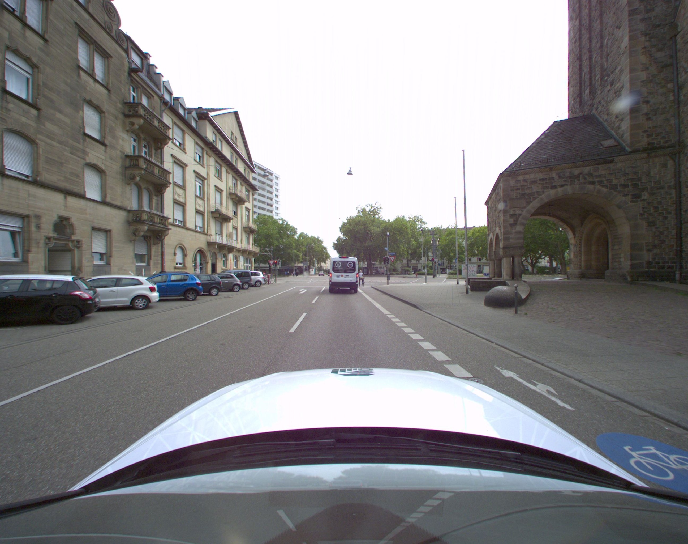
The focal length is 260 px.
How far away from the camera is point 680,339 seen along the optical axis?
4.99 m

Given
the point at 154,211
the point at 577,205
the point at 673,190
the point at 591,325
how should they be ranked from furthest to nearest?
the point at 154,211 → the point at 577,205 → the point at 673,190 → the point at 591,325

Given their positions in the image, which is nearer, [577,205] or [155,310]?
[155,310]

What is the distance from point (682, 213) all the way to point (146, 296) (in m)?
24.6

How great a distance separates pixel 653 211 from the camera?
12346mm

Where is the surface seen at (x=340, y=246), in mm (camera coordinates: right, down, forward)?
(-2275, -6689, 72766)

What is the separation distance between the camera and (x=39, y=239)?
12.3 meters

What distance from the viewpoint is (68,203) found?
13.7m

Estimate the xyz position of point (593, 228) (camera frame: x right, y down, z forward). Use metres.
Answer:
(15.72, -2.66, 16.53)

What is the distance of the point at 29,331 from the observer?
7034 millimetres

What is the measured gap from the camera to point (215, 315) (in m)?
9.51

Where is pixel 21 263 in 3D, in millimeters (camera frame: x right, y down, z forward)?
(-14746, -298, 11589)

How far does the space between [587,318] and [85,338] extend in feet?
42.9

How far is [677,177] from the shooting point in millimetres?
11938

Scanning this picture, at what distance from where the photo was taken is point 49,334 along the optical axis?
22.5ft

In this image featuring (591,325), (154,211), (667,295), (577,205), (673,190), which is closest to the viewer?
(591,325)

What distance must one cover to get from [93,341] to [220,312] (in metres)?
3.97

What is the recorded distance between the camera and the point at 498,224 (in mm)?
16260

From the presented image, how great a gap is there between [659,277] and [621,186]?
4.63 metres

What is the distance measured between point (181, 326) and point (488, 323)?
872cm

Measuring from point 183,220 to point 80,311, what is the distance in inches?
720

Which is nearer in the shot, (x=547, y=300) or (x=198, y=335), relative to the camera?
(x=198, y=335)
